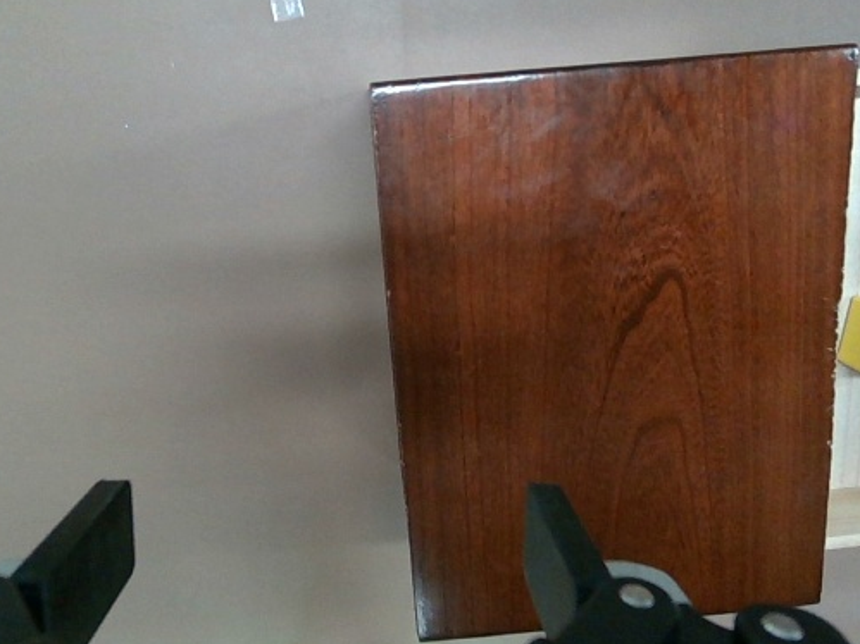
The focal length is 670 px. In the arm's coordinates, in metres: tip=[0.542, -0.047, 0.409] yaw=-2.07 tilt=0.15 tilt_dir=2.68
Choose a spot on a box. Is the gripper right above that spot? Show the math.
Box: pixel (619, 343)
Spot straight below the gripper: (357, 205)
Gap right in the image ≈ 0.150 m
Gap up in the image ≈ -0.045 m
Image right, in the arm's axes = (cos(yaw), sin(yaw)) = (cos(-2.07), sin(-2.07)) = (-0.479, -0.878)
Image up, in the arm's axes = (-sin(yaw), cos(yaw)) = (0.878, -0.479)
Move = gap right · image right + gap up · image up = 0.150 · (-0.479, -0.878) + (-0.045) · (0.878, -0.479) = (-0.111, -0.110) m
New position = tip + move = (0.542, -0.047) + (-0.111, -0.110) = (0.431, -0.157) m
Distance to move = √((-0.111)² + (-0.110)²) = 0.156 m
Lined up (within 0.02 m)? 0.156 ≥ 0.02, so no
